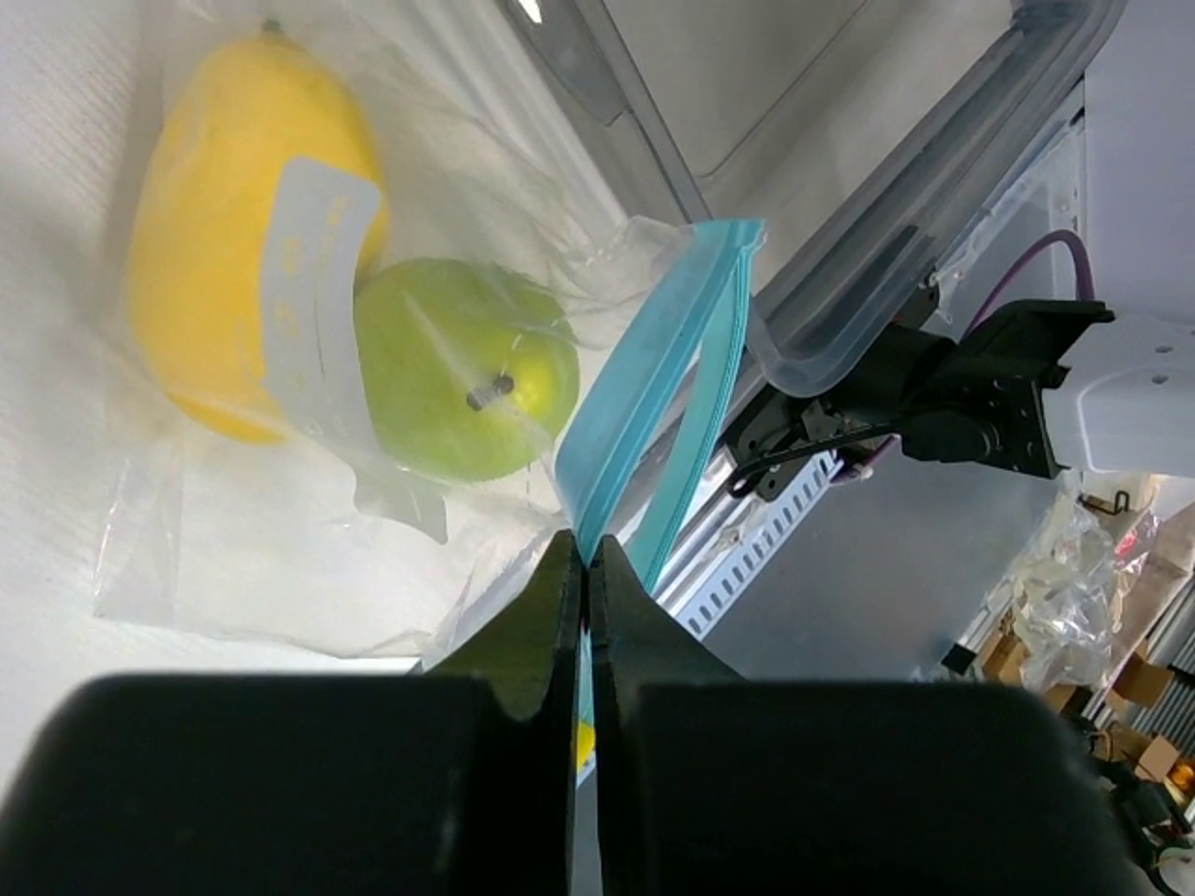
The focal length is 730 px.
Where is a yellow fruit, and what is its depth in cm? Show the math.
Location: (258, 103)
Opposite edges: (173, 399), (313, 57)
Size in pixels = √((313 − 173)² + (399 − 57)²) = 370 px
True size ≈ 12.2 cm
Distance from the camera = focal length × true size ÷ size in pixels = 730 × 12.2 ÷ 370 = 24.1 cm
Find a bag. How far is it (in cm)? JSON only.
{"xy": [393, 364], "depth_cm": 28.3}
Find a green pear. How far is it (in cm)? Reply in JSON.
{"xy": [471, 372], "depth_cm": 29.9}
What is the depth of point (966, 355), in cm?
37.7
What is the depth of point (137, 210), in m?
0.224
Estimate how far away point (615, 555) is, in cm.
12.6
